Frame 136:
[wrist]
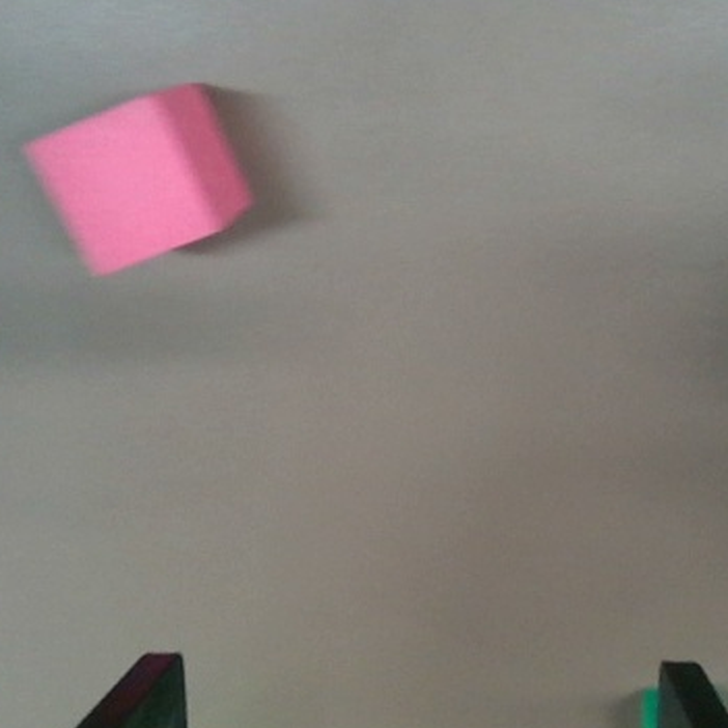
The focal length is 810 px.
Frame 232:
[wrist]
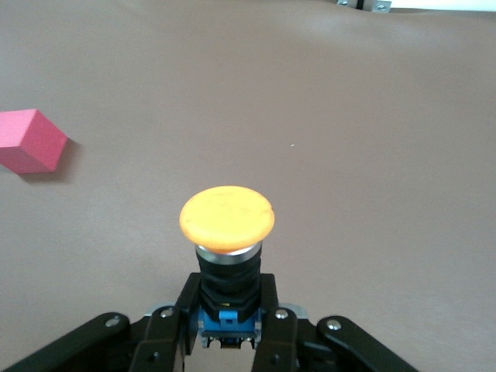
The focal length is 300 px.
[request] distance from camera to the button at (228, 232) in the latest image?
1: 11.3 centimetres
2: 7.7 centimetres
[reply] 1: 11.3 centimetres
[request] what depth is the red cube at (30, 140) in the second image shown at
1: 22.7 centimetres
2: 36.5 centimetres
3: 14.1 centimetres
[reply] 2: 36.5 centimetres
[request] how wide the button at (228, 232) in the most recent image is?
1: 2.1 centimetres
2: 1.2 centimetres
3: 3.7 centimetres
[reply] 3: 3.7 centimetres
